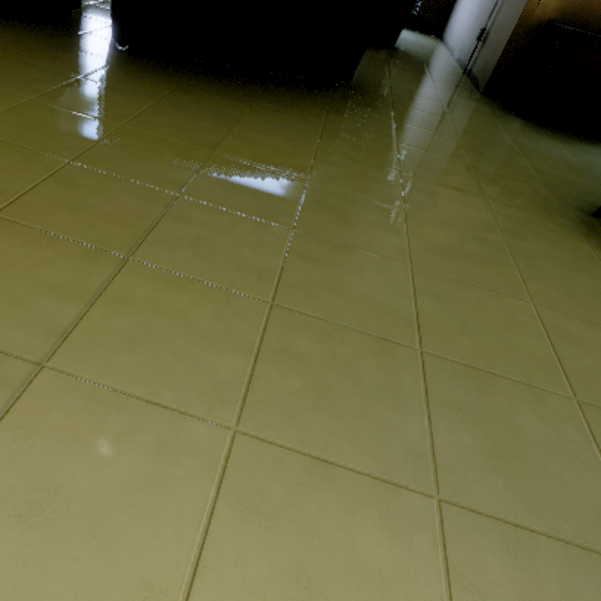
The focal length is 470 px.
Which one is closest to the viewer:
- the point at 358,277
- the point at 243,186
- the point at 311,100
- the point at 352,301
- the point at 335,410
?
the point at 335,410

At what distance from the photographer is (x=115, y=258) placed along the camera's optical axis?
4.89ft

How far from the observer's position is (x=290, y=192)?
2.20 meters

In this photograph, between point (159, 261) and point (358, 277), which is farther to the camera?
point (358, 277)

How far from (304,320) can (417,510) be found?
0.61 metres

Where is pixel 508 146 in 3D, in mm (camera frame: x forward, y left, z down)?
(3777, -1591, -1214)

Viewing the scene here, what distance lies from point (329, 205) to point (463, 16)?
21.4 feet

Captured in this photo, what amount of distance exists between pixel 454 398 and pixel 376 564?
58 cm

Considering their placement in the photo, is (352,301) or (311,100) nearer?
(352,301)

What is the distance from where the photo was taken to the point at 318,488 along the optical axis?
112 centimetres

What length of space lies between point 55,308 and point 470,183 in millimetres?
2481

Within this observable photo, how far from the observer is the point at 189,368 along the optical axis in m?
1.25

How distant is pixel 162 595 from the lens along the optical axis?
34.1 inches

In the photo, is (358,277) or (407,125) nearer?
(358,277)

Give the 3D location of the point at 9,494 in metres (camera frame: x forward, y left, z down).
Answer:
(0.89, 0.57, 0.37)

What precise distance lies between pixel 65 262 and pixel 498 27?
18.4 feet

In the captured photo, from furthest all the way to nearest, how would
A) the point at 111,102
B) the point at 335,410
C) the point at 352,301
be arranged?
the point at 111,102
the point at 352,301
the point at 335,410

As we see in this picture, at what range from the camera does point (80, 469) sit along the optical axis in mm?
973

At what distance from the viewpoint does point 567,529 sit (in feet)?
4.10

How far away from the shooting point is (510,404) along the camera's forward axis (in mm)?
1522

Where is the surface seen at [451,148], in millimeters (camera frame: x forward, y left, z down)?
(3376, -1041, -1088)

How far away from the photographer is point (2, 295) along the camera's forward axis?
4.06 feet

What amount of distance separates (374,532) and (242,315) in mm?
678
